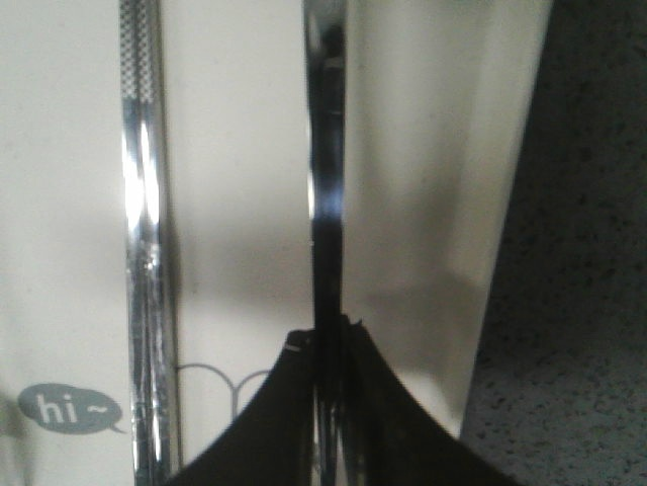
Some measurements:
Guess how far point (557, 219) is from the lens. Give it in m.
Roughly 0.127 m.
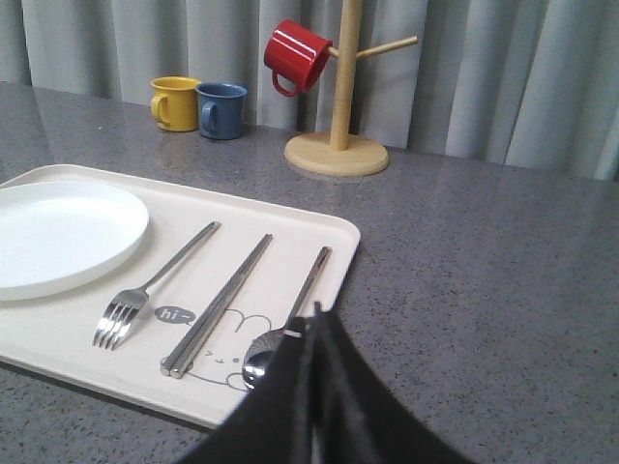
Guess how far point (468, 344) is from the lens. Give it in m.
Roughly 0.358 m.
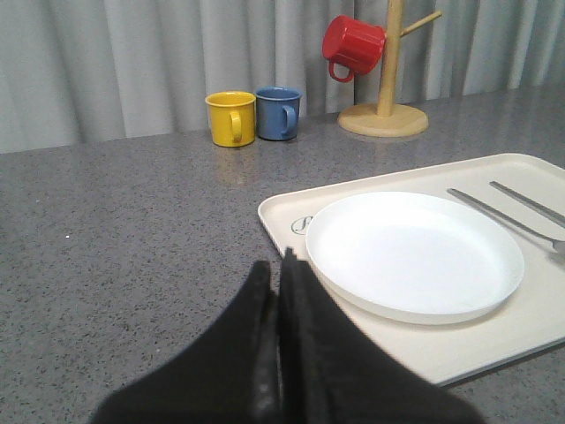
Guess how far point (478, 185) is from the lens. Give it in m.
Roughly 0.527 m.
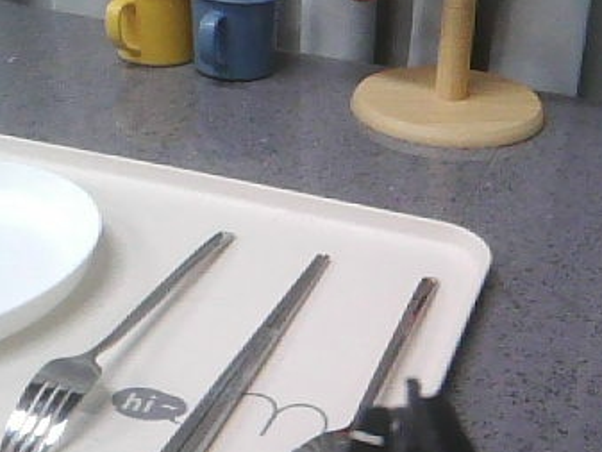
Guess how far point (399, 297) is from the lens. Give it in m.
Roughly 0.441 m.
